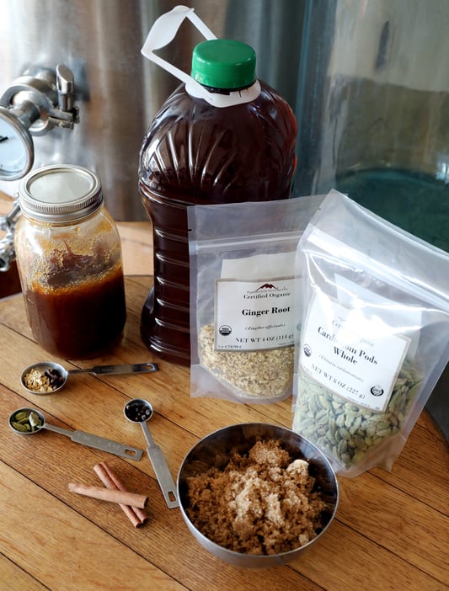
Q: Give the depth of the clear plastic bag located at (245, 296) relative to the camera. Give it in cm. Format: JSON
A: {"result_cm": 87}
Q: Estimate the camera's range to the spot at pixel (372, 357). Give it in cm. Format: JSON
A: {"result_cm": 81}
Q: What's the distance from my viewpoint to the metal measuring spoon located at (59, 375) (cm)? Format: JSON
A: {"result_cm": 94}
Q: distance from camera to the plastic jug located at (205, 162) (cm)? Format: JSON
A: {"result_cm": 85}
Q: Say the depth of the glass mason jar located at (70, 263). Give it in cm. Format: JSON
A: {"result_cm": 90}
